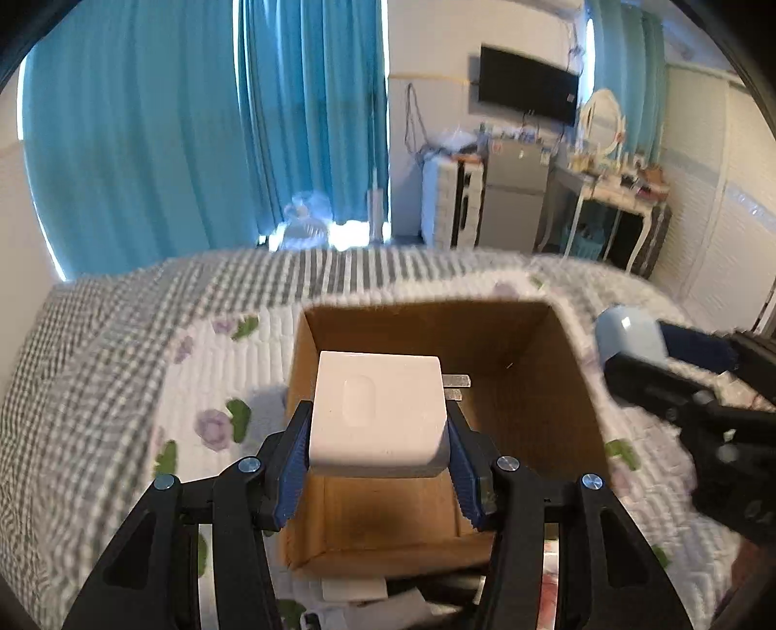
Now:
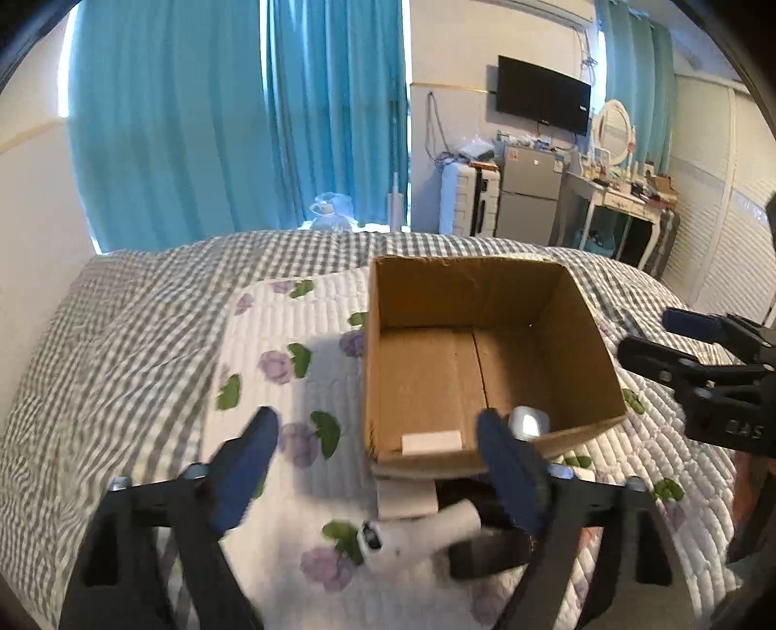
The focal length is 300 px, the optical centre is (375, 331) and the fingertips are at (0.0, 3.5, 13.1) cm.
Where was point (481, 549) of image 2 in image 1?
out of view
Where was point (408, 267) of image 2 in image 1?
[347, 317]
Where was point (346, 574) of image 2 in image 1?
out of view
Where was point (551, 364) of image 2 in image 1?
[529, 419]
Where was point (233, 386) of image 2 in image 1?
[169, 455]
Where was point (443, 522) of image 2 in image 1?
[387, 612]
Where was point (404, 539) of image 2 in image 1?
[344, 628]
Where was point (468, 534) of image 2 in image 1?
[415, 621]
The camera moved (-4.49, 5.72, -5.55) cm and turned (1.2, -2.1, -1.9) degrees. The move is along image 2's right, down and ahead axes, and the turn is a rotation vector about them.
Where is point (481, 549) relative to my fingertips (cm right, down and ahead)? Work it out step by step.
Same point in image 1: out of view, so can't triangulate
Estimated depth ≈ 17.4 cm
Right of the camera ≈ 8.1 cm
Down from the camera ≈ 16.8 cm
From the fingertips = (right, down, depth) - fingertips = (8.1, 16.8, 17.4) - (0.0, 3.5, 13.1) = (8.1, 13.3, 4.3) cm
Would closing now pinch that exact spot? no
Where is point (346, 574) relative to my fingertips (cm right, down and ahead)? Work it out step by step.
Same point in image 1: out of view, so can't triangulate
Estimated depth ≈ 18.1 cm
Right of the camera ≈ -2.4 cm
Down from the camera ≈ 19.5 cm
From the fingertips = (right, down, depth) - fingertips = (-2.4, 19.5, 18.1) - (0.0, 3.5, 13.1) = (-2.4, 16.0, 5.0) cm
Would closing now pinch that exact spot? no
